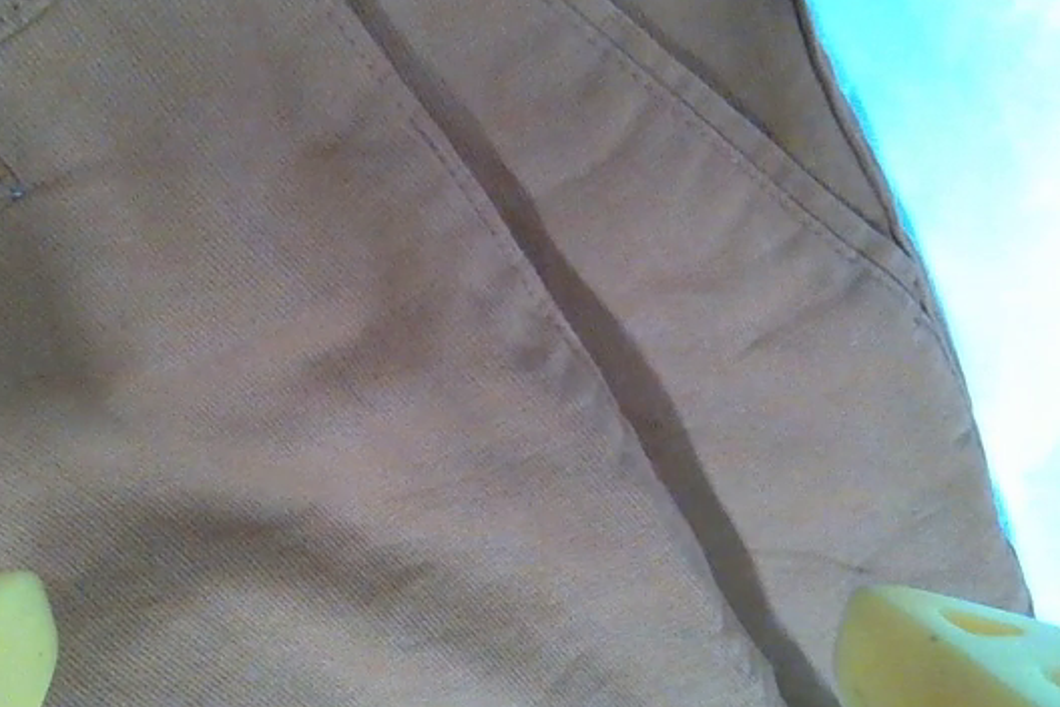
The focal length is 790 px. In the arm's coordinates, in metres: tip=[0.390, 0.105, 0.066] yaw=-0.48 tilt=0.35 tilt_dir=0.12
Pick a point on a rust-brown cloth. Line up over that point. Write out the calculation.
Rust-brown cloth: at (412, 346)
Going straight down, the gripper lands at: (366, 453)
Error right in the image ≈ 0.008 m
Error up in the image ≈ 0.019 m
Image right, in the arm's axes = (cos(yaw), sin(yaw)) = (cos(-0.48), sin(-0.48)) = (0.887, -0.462)
Image up, in the arm's axes = (-sin(yaw), cos(yaw)) = (0.462, 0.887)
Move = error right · image right + error up · image up = 0.008 · (0.887, -0.462) + 0.019 · (0.462, 0.887) = (0.016, 0.013) m
New position = tip + move = (0.390, 0.105) + (0.016, 0.013) = (0.406, 0.118) m
Length of the move = √(0.016² + 0.013²) = 0.021 m
Lined up before moving (within 0.02 m)? 0.021 ≥ 0.02, so no
